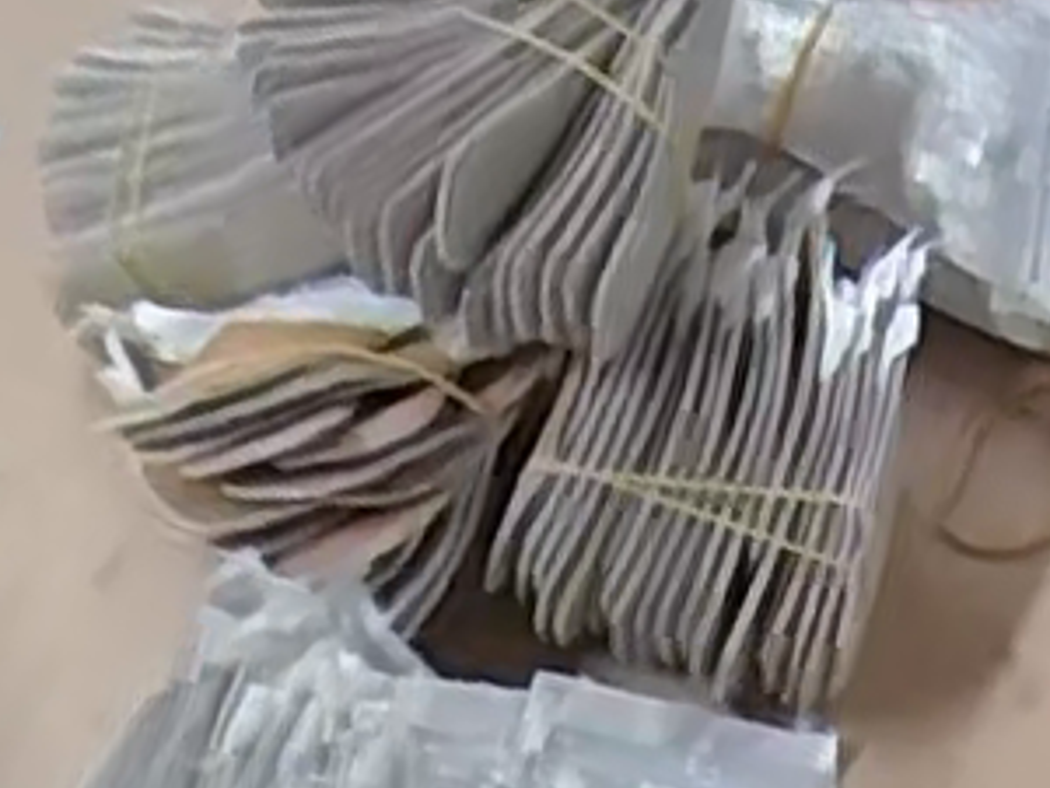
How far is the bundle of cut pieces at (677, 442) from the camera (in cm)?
48.8
